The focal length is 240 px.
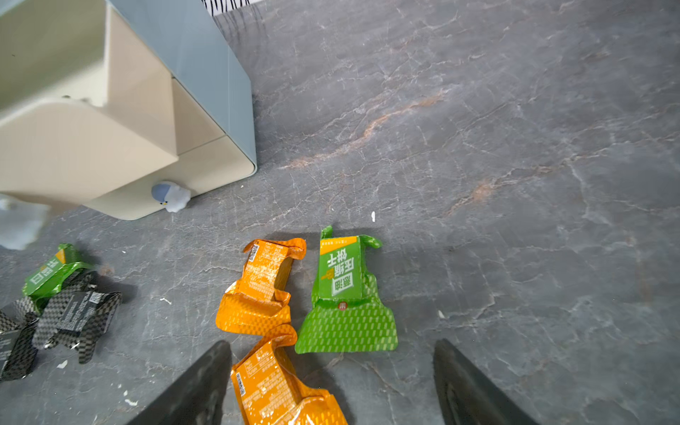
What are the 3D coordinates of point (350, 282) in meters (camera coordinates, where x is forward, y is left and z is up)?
(0.167, -0.012, -0.047)

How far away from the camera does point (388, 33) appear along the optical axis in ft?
0.93

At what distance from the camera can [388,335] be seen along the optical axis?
0.15 metres

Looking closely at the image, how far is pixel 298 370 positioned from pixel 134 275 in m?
0.20

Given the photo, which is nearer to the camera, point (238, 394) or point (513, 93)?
point (238, 394)

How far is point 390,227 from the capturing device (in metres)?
0.19

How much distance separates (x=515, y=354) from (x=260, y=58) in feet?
1.32

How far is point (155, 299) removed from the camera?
22.7 centimetres

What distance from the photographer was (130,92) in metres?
0.12

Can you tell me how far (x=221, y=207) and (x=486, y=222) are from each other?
0.793 feet

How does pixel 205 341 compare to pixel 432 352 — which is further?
pixel 205 341

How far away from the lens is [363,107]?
250 mm

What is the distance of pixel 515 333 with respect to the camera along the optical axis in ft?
0.48

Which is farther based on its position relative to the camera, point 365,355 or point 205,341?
point 205,341

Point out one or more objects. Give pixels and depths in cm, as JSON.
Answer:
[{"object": "green cookie", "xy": [344, 298], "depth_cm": 16.6}, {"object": "orange cookie", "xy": [276, 389], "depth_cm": 15.3}]

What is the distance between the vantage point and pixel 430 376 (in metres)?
0.15

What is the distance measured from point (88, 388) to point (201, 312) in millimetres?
119

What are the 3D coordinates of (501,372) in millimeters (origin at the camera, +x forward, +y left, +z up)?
(141, -100, -89)
